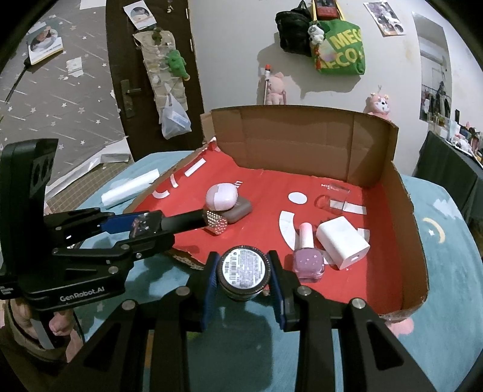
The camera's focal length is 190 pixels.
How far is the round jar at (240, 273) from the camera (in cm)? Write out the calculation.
Actual size ≈ 3.0 cm
Edges: (222, 287), (266, 255)
Size in the image = √((266 - 222)² + (287 - 255)²) = 54 px
Depth = focal length · actual size / size in the image = 190 · 3.0 / 54 = 10.6 cm
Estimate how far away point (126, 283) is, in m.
0.200
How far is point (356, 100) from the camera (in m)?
0.892
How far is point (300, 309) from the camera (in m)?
0.068
